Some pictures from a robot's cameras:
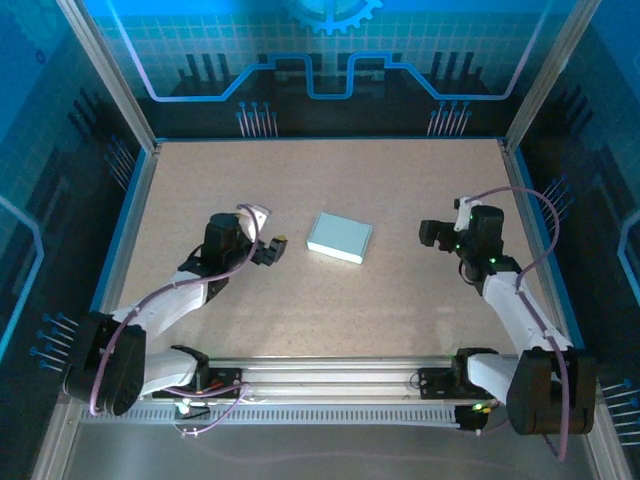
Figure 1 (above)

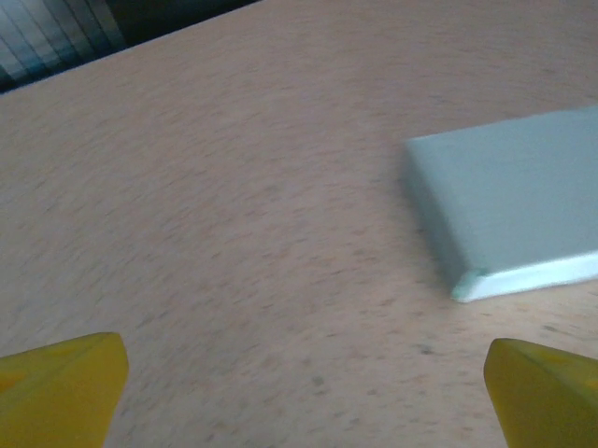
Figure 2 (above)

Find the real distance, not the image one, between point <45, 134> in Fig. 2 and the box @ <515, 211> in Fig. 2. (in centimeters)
39.2 cm
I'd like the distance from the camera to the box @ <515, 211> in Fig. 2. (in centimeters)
20.3 cm
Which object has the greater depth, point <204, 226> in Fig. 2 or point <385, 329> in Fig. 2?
point <204, 226> in Fig. 2
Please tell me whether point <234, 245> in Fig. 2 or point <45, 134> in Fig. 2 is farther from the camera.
point <45, 134> in Fig. 2
